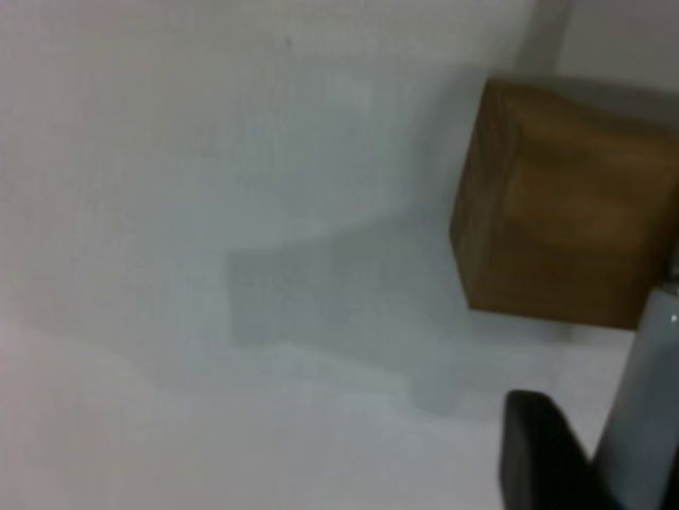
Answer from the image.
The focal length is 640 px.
Find the depth of the spot at pixel (614, 302).
Answer: Around 0.115 m.
Find the depth of the spot at pixel (230, 476).
Answer: Around 0.195 m.
Find the depth of the spot at pixel (345, 309).
Answer: Around 0.164 m.
Find the depth of the spot at pixel (441, 217).
Answer: Around 0.151 m.
Find the depth of the spot at pixel (413, 316).
Answer: Around 0.164 m.
Find the depth of the spot at pixel (76, 494).
Answer: Around 0.207 m.
Checking: how far is the spot at pixel (111, 34) from my camera right now?
Answer: I'd say 0.137 m.
Could you tell me how far apart the spot at pixel (230, 476) and the spot at pixel (345, 309) really are?
Answer: Roughly 0.070 m.
